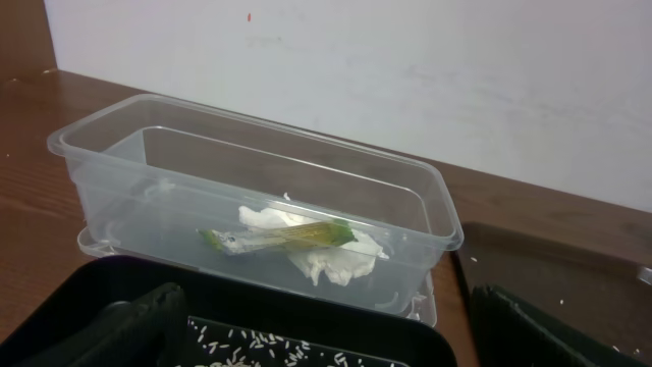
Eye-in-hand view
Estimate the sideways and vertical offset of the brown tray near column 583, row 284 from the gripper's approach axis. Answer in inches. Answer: Shift 12.0 inches right and 8.2 inches down.
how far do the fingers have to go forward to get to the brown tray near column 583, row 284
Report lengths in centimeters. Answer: Approx. 23.0 centimeters.
